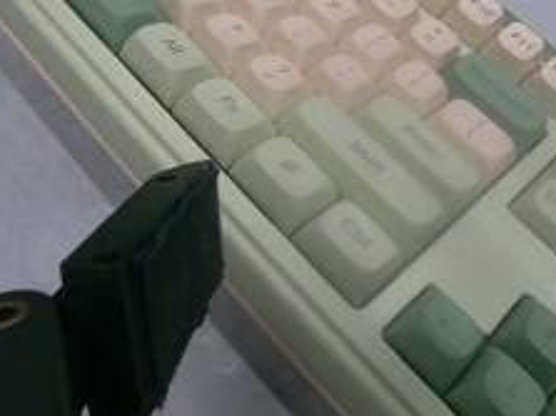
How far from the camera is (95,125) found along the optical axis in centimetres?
15.4

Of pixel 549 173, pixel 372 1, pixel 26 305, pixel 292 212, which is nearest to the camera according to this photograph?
pixel 26 305

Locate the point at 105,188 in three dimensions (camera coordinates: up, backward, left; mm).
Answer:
(6, -153, 45)

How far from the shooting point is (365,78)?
0.16 metres

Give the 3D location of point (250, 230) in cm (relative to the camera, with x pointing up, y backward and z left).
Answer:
(-0.5, -13.0, 0.6)

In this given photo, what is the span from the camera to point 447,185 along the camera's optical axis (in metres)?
0.14

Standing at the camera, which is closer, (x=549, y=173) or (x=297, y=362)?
(x=297, y=362)

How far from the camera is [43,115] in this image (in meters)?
0.16

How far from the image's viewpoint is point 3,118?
0.519ft

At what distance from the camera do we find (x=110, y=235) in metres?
0.07

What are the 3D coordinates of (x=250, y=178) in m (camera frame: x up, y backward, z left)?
(0.007, -0.135, 0.006)

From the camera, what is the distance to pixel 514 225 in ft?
0.47

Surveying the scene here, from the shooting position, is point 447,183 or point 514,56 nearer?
point 447,183

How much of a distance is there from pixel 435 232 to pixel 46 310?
0.311 ft

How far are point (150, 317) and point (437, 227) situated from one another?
0.09 metres

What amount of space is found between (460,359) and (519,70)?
108mm

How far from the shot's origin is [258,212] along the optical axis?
133 millimetres

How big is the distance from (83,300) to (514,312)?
102mm

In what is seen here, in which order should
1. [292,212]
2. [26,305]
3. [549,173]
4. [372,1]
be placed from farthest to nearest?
[372,1] → [549,173] → [292,212] → [26,305]

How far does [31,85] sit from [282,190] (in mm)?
86

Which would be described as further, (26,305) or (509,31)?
(509,31)

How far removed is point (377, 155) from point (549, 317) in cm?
5.9

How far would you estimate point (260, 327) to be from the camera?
0.14 meters
